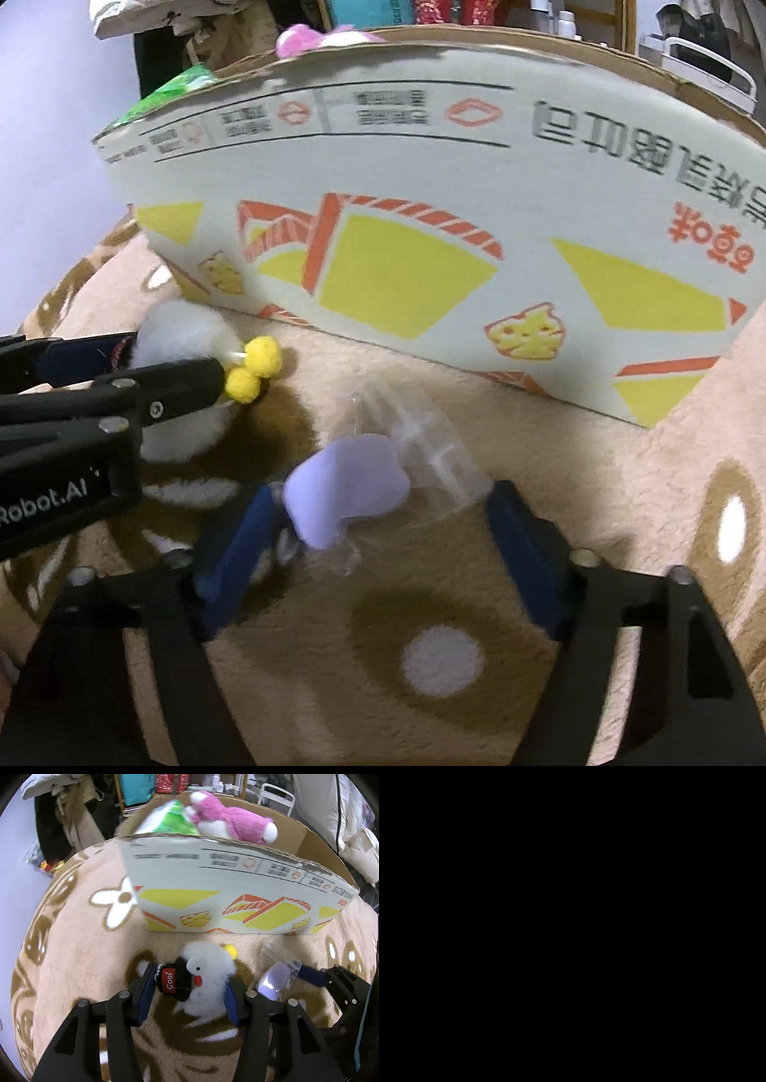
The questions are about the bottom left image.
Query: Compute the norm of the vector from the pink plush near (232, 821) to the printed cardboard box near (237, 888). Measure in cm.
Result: Approx. 6.7 cm.
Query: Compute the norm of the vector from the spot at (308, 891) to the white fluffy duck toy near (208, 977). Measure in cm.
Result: Approx. 10.8 cm.
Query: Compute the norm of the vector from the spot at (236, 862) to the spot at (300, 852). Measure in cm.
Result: Approx. 22.1 cm.
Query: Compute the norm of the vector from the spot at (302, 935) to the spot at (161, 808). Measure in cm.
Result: Approx. 22.7 cm.
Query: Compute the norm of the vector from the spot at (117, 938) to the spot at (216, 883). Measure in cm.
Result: Approx. 12.4 cm.
